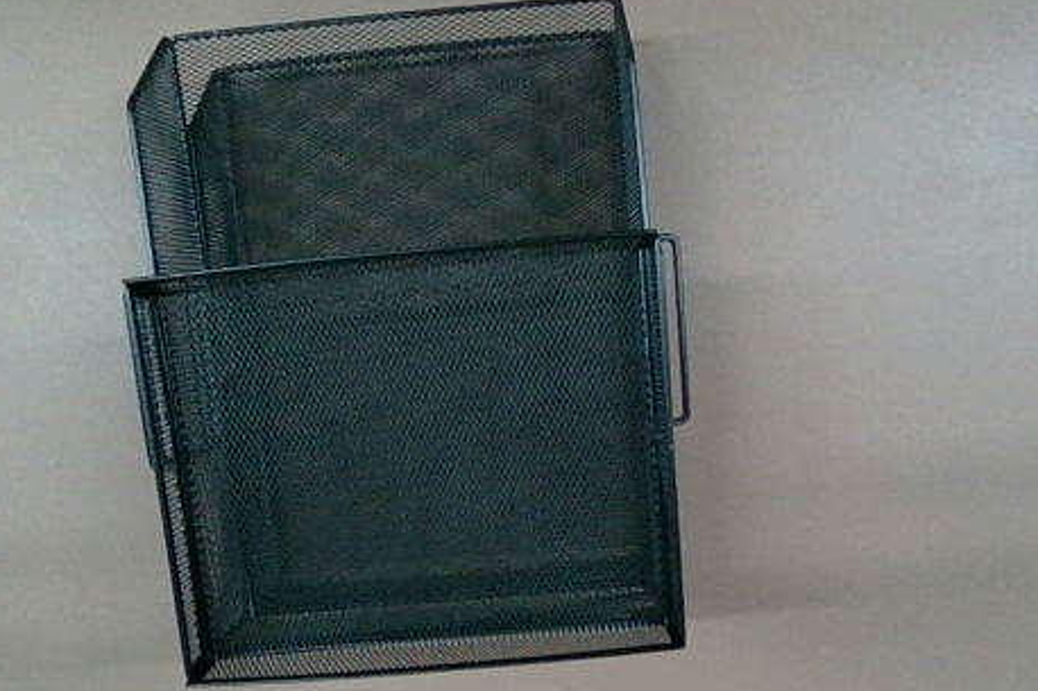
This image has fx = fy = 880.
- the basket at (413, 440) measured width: 0.252 m
